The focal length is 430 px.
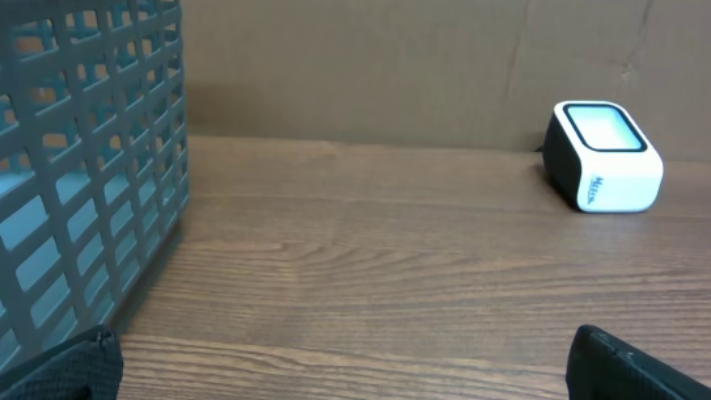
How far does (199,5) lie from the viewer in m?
0.553

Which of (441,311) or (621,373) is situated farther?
(441,311)

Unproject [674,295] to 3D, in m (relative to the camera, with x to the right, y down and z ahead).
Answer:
(0.267, 0.080, 0.366)

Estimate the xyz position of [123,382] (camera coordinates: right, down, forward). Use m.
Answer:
(-0.049, 0.038, 0.087)

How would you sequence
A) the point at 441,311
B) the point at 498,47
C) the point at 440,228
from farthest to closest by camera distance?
the point at 498,47, the point at 440,228, the point at 441,311

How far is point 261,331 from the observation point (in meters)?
0.312

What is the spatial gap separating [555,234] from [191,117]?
0.513m

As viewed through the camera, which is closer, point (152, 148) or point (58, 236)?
point (58, 236)

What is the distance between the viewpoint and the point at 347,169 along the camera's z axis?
546 millimetres

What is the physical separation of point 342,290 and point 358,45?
0.350 meters

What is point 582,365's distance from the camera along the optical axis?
0.086 metres

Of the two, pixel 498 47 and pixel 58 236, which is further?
pixel 498 47

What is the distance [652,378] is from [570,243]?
389 millimetres

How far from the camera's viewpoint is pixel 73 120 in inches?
8.55

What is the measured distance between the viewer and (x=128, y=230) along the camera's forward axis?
0.880 ft

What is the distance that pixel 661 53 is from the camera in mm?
546

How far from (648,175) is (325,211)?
1.122 ft

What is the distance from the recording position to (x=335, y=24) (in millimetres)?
553

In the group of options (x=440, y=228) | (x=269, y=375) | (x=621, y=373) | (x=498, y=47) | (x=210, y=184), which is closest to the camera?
(x=621, y=373)

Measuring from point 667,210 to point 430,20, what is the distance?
0.354 meters

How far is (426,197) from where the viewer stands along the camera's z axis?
1.619 feet

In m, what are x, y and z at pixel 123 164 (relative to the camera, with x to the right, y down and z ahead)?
(-0.142, -0.022, 0.252)

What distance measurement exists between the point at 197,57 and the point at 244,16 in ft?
0.299
